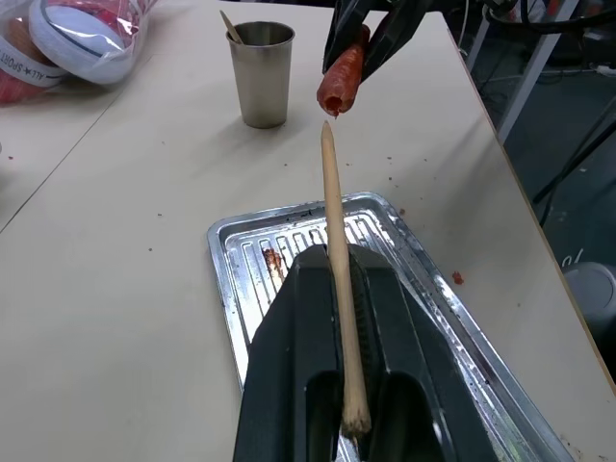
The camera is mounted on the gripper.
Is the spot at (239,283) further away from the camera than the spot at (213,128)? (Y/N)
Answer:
N.
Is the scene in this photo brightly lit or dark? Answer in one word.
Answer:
Bright
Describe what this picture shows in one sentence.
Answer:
A black gripper holds a pointed wooden stick over a metal tray on a pale table, while another black gripper holds a reddish sausage-like item near the stick's tip.
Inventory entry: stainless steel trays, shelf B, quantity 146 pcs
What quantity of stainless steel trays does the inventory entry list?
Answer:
146 pcs
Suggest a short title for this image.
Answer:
Robot grippers skewering a sausage
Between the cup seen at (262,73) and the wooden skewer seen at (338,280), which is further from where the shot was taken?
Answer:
cup
